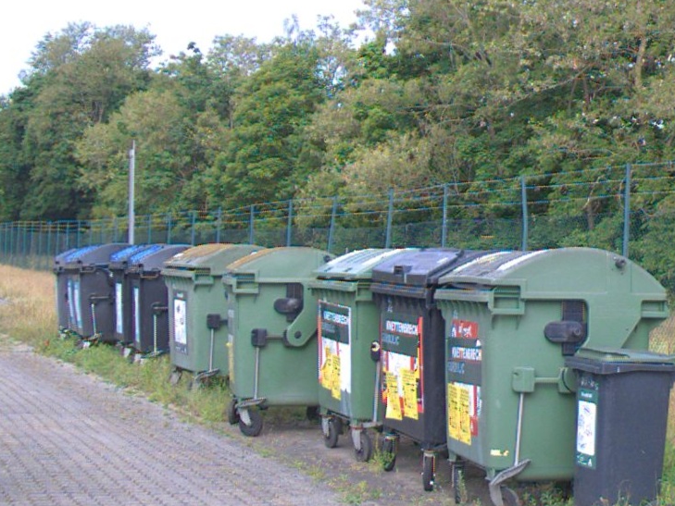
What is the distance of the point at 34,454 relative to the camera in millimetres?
10264

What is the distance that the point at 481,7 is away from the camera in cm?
4840

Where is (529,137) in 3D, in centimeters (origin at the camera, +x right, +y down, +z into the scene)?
(663, -383, 5172)

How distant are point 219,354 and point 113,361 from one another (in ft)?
15.2

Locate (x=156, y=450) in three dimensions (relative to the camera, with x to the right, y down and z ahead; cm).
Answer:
(-126, 133, 1089)

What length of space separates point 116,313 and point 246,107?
55111mm

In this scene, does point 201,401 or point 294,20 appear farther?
point 294,20

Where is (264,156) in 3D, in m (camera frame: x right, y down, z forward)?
(-3.46, -4.39, 72.84)

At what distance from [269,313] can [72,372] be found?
7.46 metres

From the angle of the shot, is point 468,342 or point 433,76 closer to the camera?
point 468,342

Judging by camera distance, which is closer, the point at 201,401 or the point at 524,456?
the point at 524,456

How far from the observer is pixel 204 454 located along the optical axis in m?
10.7

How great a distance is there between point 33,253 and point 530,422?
68915 mm

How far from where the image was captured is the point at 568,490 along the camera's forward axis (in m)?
8.31

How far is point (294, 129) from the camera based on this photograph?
78871 millimetres

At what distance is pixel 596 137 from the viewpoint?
46.7m

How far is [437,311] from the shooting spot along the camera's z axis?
910cm

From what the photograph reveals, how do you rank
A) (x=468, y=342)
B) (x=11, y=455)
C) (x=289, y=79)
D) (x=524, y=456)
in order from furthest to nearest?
(x=289, y=79) > (x=11, y=455) > (x=468, y=342) > (x=524, y=456)

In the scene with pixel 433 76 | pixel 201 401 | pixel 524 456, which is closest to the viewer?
pixel 524 456

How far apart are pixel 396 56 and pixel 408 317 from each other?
176 ft

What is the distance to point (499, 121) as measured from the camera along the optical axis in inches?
2271

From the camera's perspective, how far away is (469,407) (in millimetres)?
8501

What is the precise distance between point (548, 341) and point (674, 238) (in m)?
32.6
